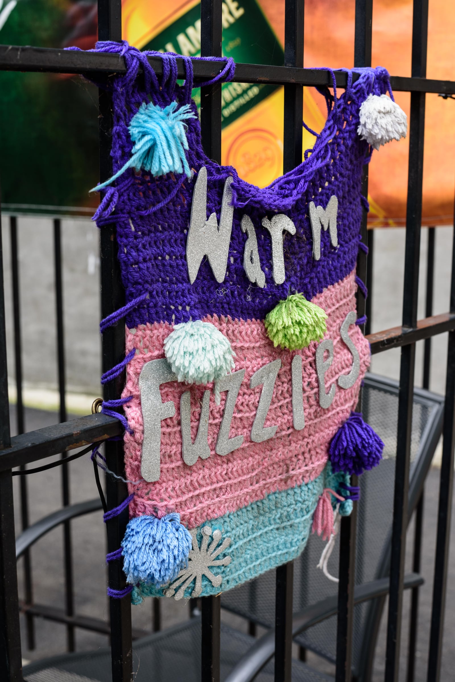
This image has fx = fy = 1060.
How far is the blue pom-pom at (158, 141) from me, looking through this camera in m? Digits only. 1.024
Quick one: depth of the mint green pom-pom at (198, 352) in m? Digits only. 1.091
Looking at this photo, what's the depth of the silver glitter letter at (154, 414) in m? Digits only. 1.107
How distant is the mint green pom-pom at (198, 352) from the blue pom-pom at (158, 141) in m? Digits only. 0.219
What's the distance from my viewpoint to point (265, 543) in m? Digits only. 1.291
